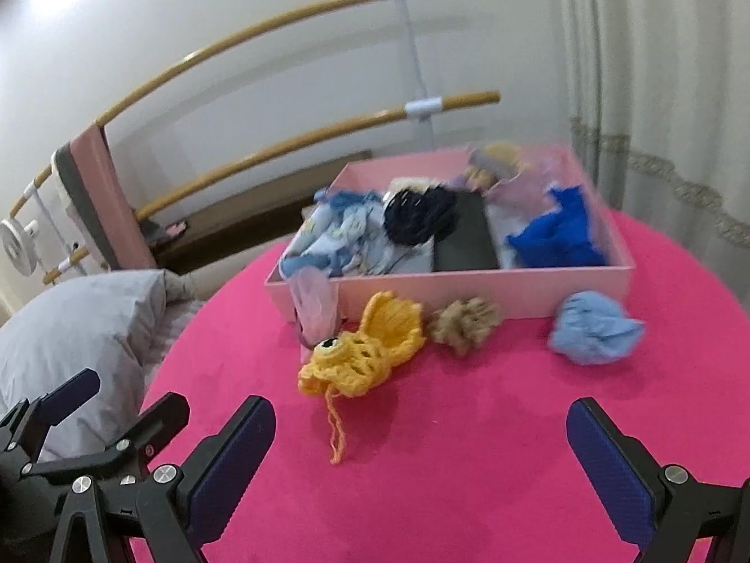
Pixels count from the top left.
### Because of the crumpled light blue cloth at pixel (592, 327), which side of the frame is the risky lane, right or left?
Right

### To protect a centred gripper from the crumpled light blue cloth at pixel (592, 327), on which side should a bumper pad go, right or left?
Right

